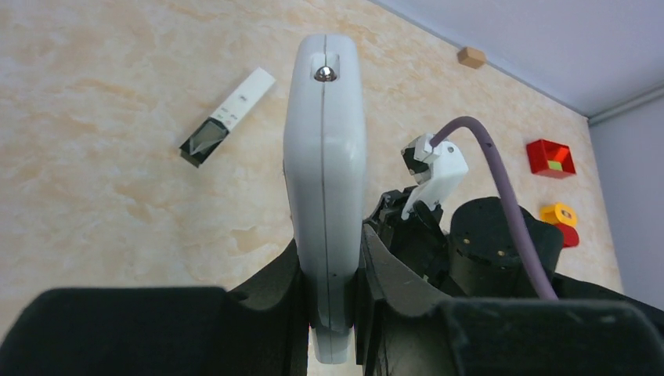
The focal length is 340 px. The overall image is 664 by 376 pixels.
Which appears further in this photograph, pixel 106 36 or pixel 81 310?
pixel 106 36

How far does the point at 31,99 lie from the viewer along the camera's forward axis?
0.328 metres

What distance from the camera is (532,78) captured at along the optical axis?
772 mm

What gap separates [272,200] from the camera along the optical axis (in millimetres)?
409

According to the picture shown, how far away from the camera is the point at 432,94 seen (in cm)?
60.4

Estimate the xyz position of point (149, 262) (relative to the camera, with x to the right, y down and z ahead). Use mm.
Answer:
(-187, 73, 333)

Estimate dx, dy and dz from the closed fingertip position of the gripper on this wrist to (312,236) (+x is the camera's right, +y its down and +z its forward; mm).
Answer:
(-6, -7, -64)

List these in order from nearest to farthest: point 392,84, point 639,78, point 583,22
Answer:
point 392,84 < point 583,22 < point 639,78

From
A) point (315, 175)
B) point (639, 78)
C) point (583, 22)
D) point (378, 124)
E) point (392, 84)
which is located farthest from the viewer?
point (639, 78)

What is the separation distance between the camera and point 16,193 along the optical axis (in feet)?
0.991

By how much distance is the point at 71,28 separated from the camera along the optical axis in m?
0.363

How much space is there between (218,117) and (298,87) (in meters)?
0.333

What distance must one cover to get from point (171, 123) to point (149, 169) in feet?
0.197

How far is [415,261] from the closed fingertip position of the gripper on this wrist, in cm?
18.1

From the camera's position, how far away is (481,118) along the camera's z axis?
0.647 m

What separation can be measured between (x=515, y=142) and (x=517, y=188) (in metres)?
0.101

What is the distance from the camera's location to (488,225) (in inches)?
9.12

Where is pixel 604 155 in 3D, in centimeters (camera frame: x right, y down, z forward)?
(67.5, -8.2, 84.4)

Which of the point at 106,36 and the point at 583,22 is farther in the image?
the point at 583,22

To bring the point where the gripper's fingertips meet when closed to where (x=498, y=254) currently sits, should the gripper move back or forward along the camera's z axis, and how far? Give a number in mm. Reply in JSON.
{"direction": "forward", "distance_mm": 66}

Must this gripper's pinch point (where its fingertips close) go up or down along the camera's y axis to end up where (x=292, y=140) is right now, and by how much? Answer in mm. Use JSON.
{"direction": "up", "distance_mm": 29}

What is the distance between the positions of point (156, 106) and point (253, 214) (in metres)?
0.163

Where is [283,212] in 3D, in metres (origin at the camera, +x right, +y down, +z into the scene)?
(-0.066, 0.030, 0.411)

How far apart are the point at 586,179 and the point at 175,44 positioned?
2.800 feet

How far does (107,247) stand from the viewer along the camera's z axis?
0.321m

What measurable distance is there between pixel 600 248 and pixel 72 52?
37.19 inches
